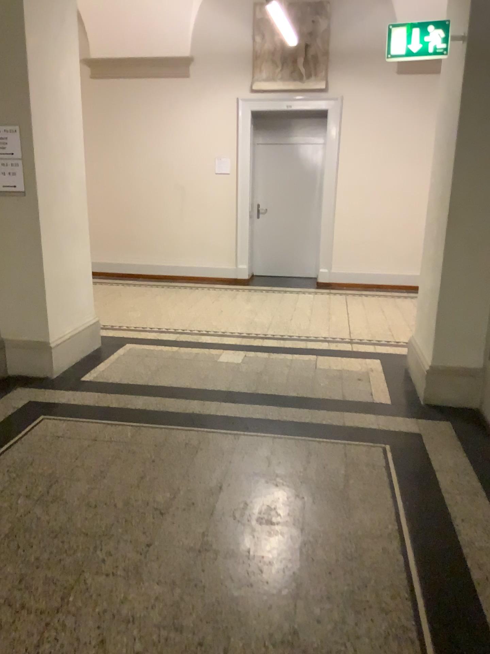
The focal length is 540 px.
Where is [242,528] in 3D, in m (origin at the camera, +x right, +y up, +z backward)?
(-0.01, -0.88, -2.29)

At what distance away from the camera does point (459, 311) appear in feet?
11.4

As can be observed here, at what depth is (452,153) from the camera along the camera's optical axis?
3.25 m

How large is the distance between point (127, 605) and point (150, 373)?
2.35m

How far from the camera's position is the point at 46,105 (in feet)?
12.2

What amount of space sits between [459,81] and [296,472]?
7.90ft

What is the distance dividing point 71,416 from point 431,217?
8.60 feet

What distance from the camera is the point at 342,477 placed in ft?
8.81

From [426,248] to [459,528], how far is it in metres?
1.90

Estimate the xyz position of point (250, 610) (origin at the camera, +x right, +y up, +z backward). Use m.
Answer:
(0.02, -0.99, -1.85)

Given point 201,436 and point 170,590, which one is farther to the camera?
point 201,436

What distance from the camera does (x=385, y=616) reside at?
72.2 inches

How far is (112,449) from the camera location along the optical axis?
2.93 m

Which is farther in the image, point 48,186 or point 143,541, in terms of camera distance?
point 48,186

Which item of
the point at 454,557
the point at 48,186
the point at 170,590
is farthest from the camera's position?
the point at 48,186

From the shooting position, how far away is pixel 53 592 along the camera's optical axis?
6.32ft

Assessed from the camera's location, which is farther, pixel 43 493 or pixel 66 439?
pixel 66 439

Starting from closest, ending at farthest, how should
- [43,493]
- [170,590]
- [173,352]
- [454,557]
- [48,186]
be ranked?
1. [170,590]
2. [454,557]
3. [43,493]
4. [48,186]
5. [173,352]

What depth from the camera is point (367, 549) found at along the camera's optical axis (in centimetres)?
217

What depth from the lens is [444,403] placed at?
11.8ft

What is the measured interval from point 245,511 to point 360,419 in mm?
1220

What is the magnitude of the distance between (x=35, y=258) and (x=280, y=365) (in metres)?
2.00

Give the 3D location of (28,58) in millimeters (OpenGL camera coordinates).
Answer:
(-1414, 1708, -3547)
